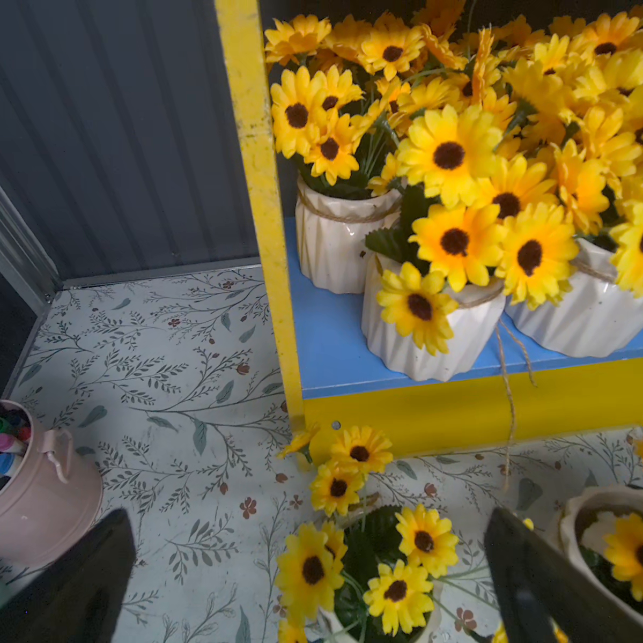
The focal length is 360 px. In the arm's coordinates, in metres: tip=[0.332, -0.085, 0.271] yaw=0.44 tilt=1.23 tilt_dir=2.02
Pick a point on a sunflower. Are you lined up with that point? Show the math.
Sunflower: at (416, 304)
Where the gripper would land if lowered vertically: (315, 594)
Error right in the picture ~ 0.043 m
Error up in the picture ~ 0.073 m
Picture right, in the arm's axes = (cos(yaw), sin(yaw)) = (cos(0.44), sin(0.44)) = (0.905, 0.426)
Picture up, in the arm's axes = (-sin(yaw), cos(yaw)) = (-0.426, 0.905)
Move = error right * picture right + error up * picture up = 0.043 * (0.905, 0.426) + 0.073 * (-0.426, 0.905) = (0.008, 0.084) m
Goal = tip + move = (0.332, -0.085) + (0.008, 0.084) = (0.340, -0.001) m
Length of the move = sqrt(0.008**2 + 0.084**2) = 0.084 m
Lined up (within 0.02 m)? 0.084 >= 0.02, so no
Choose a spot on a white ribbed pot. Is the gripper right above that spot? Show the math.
White ribbed pot: at (480, 300)
Where the gripper would land if lowered vertically: (315, 594)
Error right in the picture ~ 0.097 m
Error up in the picture ~ 0.118 m
Picture right, in the arm's axes = (cos(yaw), sin(yaw)) = (cos(0.44), sin(0.44)) = (0.905, 0.426)
Picture up, in the arm's axes = (-sin(yaw), cos(yaw)) = (-0.426, 0.905)
Move = error right * picture right + error up * picture up = 0.097 * (0.905, 0.426) + 0.118 * (-0.426, 0.905) = (0.038, 0.148) m
Goal = tip + move = (0.332, -0.085) + (0.038, 0.148) = (0.370, 0.063) m
Length of the move = sqrt(0.038**2 + 0.148**2) = 0.153 m
Lined up (within 0.02 m)? 0.153 >= 0.02, so no
